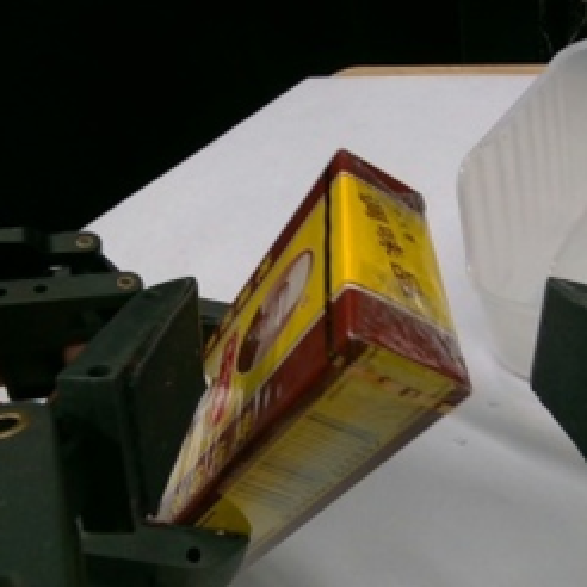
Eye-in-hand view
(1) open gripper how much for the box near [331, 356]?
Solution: About 0.075 metres across.
